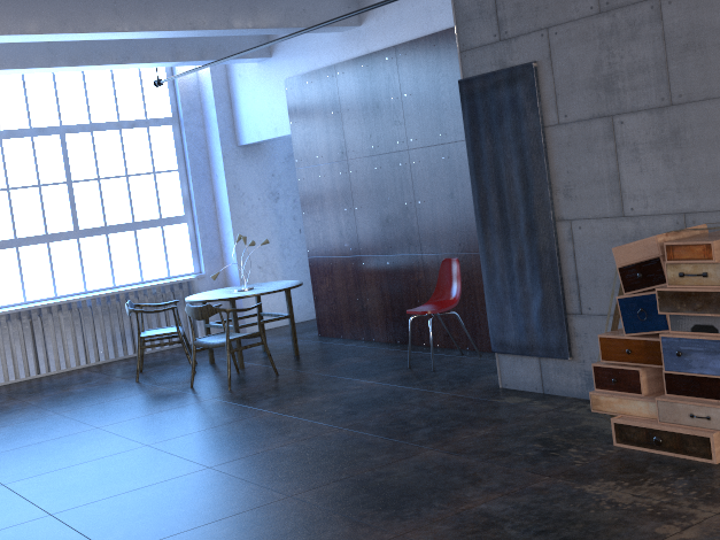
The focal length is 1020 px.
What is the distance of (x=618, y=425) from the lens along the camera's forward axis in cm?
620

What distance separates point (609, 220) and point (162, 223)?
777cm

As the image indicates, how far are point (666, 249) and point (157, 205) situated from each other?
894cm

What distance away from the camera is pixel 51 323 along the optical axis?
12.4 metres

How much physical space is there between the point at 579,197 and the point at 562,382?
4.72 ft

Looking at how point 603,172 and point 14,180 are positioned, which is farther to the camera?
point 14,180

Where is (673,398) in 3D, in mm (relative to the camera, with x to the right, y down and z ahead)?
(1826, 744, 5926)

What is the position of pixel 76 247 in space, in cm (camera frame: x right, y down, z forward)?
(-358, -28, 1285)

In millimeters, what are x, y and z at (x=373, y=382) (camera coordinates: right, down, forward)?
(126, 1011, 9233)

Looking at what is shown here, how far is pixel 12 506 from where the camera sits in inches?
266

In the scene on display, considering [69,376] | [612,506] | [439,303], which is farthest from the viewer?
[69,376]

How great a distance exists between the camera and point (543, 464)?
6068 millimetres

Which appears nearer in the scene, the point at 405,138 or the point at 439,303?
the point at 439,303

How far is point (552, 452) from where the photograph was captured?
20.7 ft

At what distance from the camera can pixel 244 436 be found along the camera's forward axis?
7829mm

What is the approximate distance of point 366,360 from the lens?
1040cm

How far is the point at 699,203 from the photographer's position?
6420mm

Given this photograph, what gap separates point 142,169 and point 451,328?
5203mm

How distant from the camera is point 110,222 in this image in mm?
13107

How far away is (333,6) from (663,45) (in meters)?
4.94

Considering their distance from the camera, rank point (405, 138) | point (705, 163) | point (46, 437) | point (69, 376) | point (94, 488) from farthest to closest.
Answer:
point (69, 376) → point (405, 138) → point (46, 437) → point (94, 488) → point (705, 163)

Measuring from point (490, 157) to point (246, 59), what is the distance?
5.30 m

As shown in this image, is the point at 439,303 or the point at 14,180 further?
the point at 14,180
